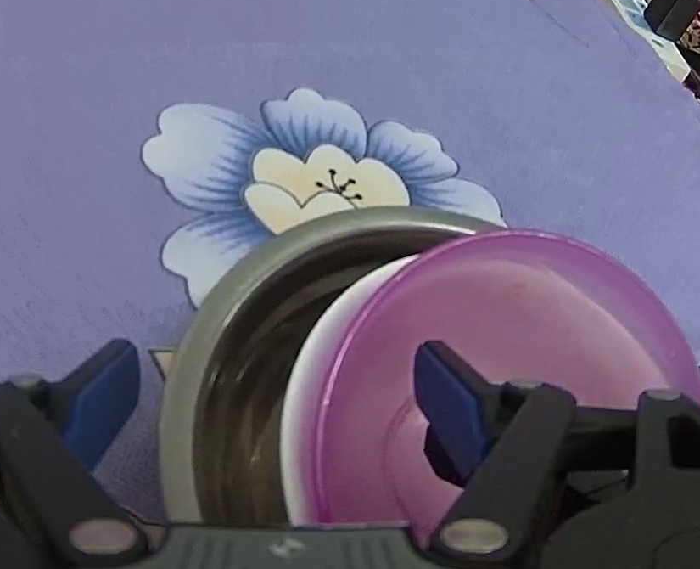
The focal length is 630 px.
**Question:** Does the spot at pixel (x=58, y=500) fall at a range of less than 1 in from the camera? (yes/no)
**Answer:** No.

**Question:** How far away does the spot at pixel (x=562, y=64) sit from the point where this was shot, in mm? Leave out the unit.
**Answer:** 361

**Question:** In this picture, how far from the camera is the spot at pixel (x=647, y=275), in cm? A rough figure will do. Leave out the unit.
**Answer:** 26

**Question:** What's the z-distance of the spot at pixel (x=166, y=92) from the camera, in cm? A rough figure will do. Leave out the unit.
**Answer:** 24

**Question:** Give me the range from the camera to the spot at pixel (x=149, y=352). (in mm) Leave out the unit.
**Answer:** 176

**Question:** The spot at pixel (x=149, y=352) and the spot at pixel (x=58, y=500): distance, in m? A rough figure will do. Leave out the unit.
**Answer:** 0.11

